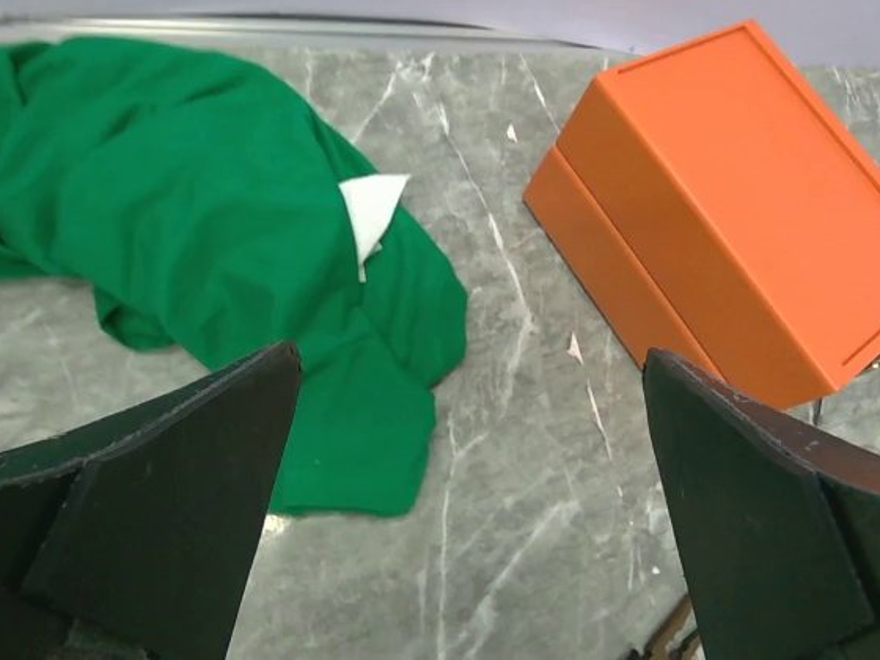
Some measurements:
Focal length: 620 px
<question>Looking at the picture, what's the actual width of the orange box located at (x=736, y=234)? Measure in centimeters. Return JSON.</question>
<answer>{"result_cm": 23}</answer>
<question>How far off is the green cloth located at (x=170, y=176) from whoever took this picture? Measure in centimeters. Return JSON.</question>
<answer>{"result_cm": 36}</answer>
